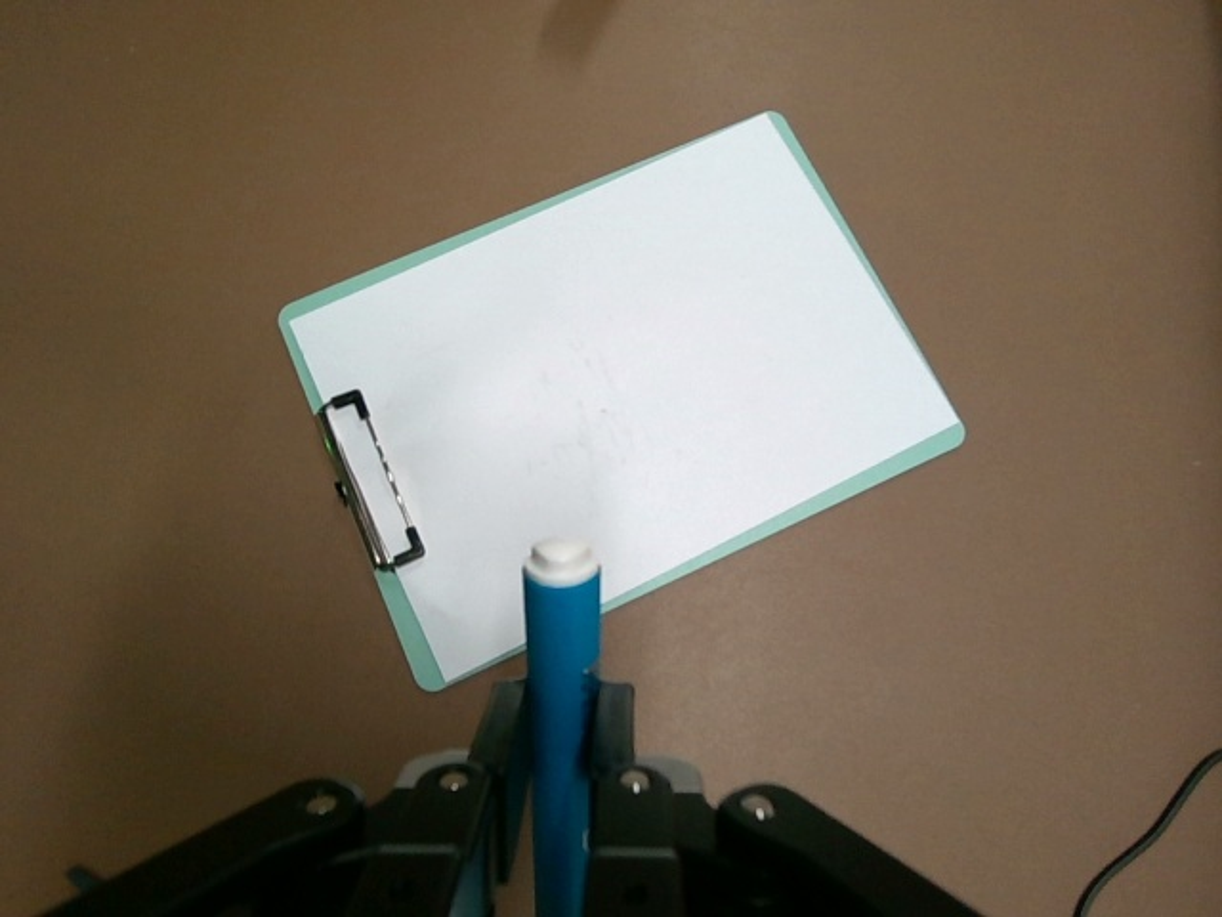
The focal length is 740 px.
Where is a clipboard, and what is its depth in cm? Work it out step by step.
Location: (659, 363)
Endpoints: (349, 503), (870, 263)
Span in pixels = √((870 − 349)² + (503 − 263)²) = 574 px
True span ≈ 30.9 cm
Depth = focal length × true span / span in pixels = 740 × 30.9 / 574 = 39.8 cm
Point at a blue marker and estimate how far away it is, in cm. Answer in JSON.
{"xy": [562, 568], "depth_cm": 15.1}
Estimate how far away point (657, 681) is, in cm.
36.1
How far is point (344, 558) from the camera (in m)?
0.373
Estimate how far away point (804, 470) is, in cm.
38.4
